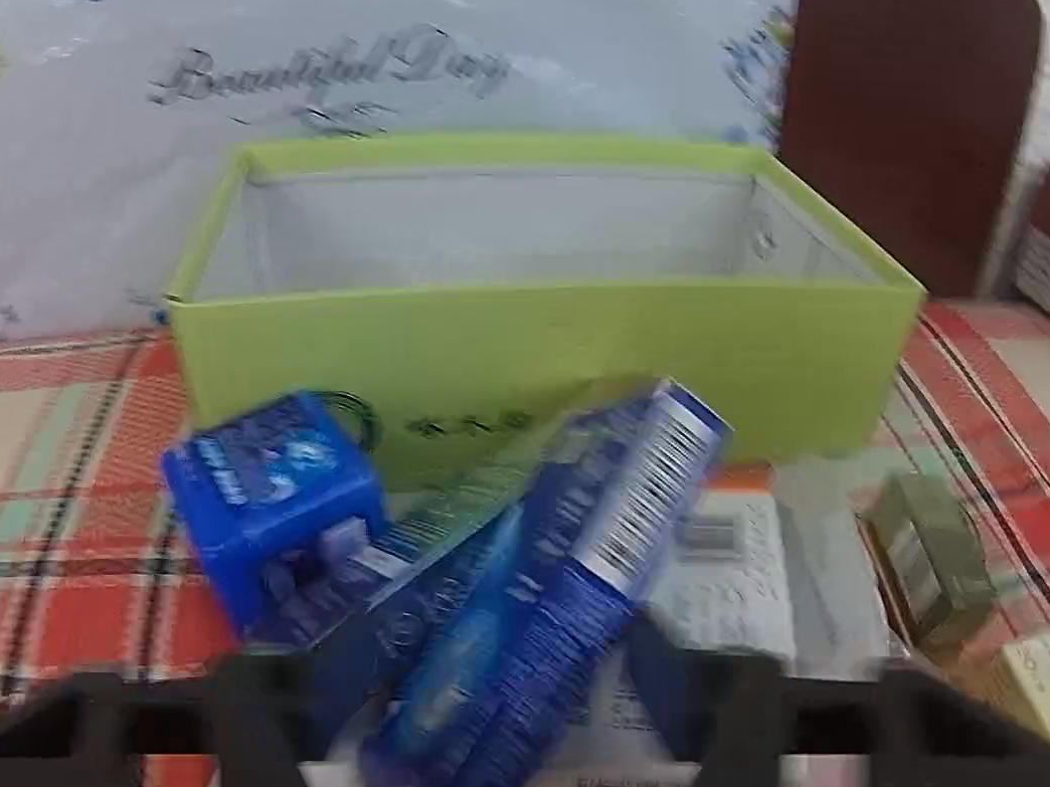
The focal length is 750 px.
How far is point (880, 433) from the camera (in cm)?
33.4
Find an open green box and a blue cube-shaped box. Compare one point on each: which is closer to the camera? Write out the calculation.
Open green box: pixel (536, 327), depth ≈ 24.3 cm
Blue cube-shaped box: pixel (273, 487), depth ≈ 20.9 cm
Comparison: 20.9 < 24.3
Answer: blue cube-shaped box
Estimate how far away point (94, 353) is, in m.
0.35
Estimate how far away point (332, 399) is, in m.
0.25
